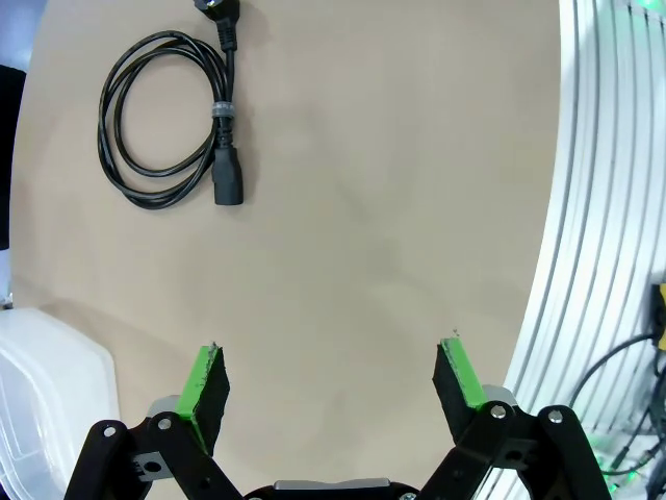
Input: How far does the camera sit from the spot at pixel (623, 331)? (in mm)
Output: 377 millimeters
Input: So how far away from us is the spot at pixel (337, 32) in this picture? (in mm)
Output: 261 millimeters
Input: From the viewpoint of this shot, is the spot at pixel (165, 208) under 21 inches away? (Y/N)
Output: Y
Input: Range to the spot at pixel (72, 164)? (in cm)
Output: 33 centimeters
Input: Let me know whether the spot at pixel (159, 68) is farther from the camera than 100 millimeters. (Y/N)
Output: Y
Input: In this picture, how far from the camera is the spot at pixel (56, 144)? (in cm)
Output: 33 centimeters
